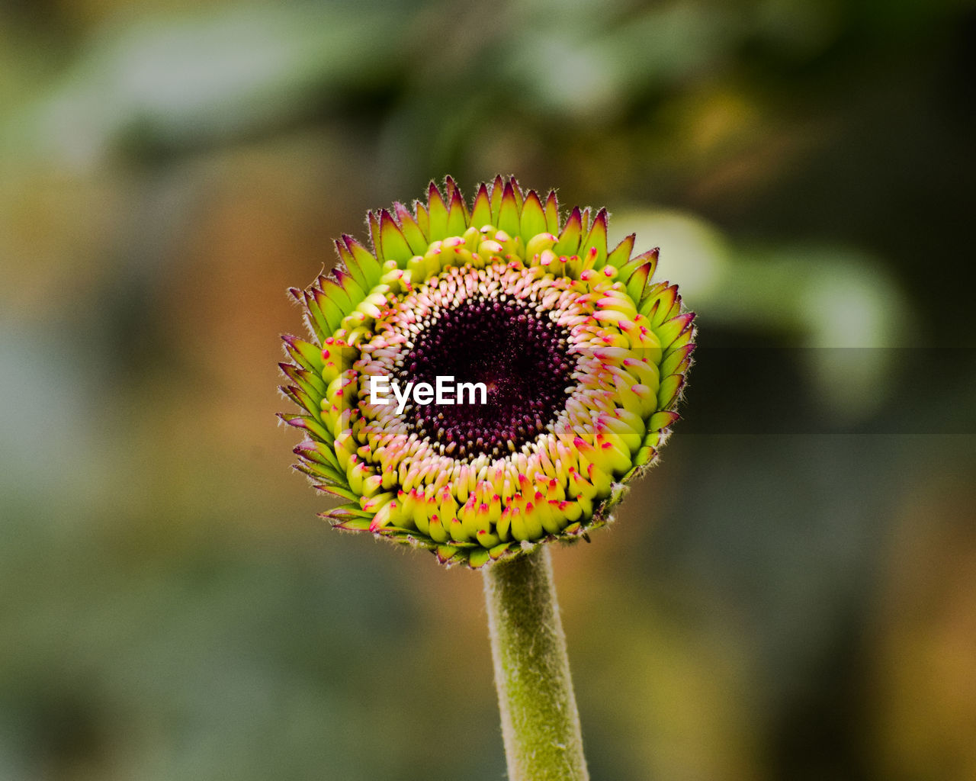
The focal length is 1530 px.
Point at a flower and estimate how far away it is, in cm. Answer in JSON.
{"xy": [502, 338], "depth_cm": 11.7}
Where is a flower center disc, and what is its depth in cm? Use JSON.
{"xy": [496, 364], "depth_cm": 11.6}
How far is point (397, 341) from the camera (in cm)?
11.7
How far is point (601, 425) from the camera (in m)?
0.11
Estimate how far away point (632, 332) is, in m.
0.11
